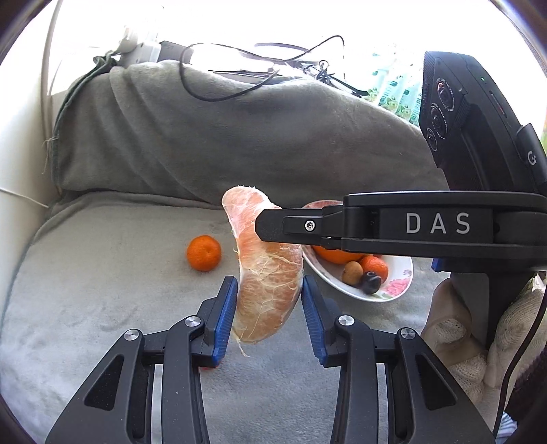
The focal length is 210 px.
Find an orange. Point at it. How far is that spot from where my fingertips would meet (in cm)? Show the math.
Where the fingertips would meet: pixel (268, 281), depth ≈ 13.1 cm
Orange: pixel (204, 255), depth ≈ 20.0 cm
Ahead = object depth − fingertip depth = 20.0 − 13.1 = 6.9 cm
Right of the fingertips ≈ -6.4 cm
Down from the fingertips ≈ -0.7 cm
Distance = √(ahead² + right² + down²) = √(6.9² + (-6.4)² + (-0.7)²) = 9.4 cm
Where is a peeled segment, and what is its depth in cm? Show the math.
Position in the image: (270, 267)
Edges: (239, 265), (302, 259)
Apparent span = √((302 − 239)² + (265 − 259)²) = 63 px
True span ≈ 3.7 cm
Distance = focal length × true span ÷ apparent span = 210 × 3.7 ÷ 63 = 12.3 cm
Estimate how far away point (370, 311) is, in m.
0.21
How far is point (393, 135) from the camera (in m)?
0.27
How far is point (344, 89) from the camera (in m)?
0.26
